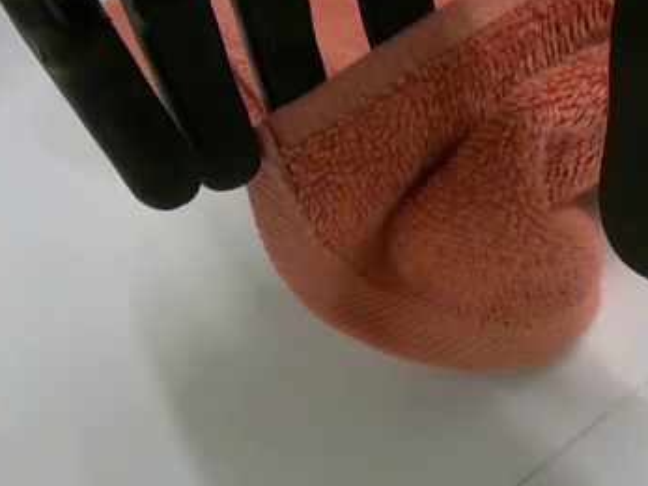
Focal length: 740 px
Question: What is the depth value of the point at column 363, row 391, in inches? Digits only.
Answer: 7.5

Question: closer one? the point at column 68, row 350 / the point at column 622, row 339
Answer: point at column 622, row 339

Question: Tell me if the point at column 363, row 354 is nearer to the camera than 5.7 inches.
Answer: No.

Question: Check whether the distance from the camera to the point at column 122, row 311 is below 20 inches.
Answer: Yes.

